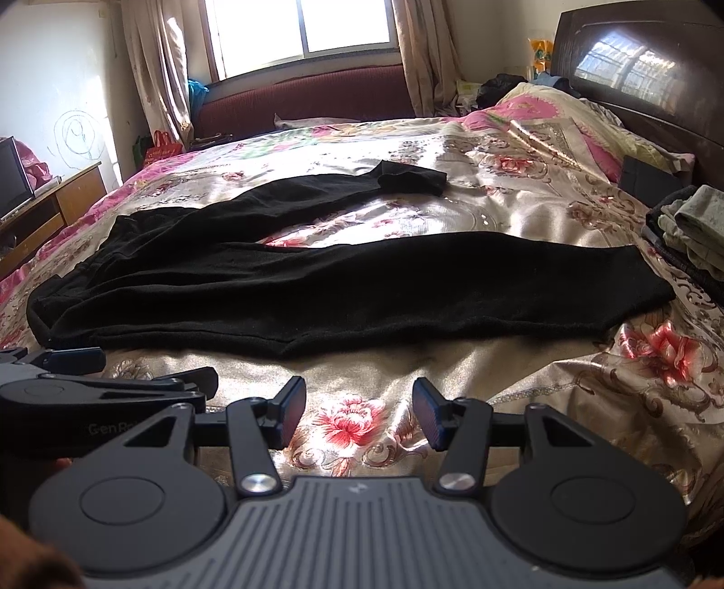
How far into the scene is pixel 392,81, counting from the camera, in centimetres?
189.7 cm

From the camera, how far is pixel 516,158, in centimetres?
66.6 cm

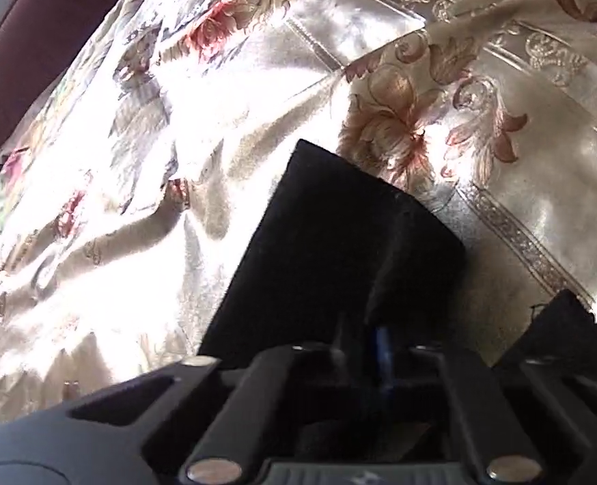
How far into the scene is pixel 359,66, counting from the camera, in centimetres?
21.5 cm

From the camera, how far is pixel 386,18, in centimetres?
23.1 cm

